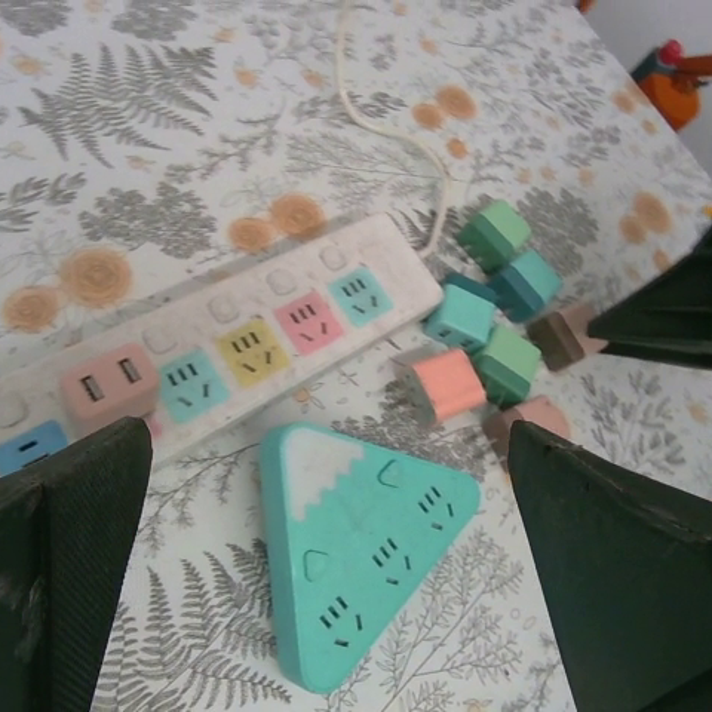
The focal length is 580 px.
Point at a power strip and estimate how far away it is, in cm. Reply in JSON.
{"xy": [172, 334], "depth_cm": 32.6}
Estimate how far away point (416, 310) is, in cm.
38.7
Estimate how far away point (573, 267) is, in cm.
49.4
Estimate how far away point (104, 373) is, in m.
0.26
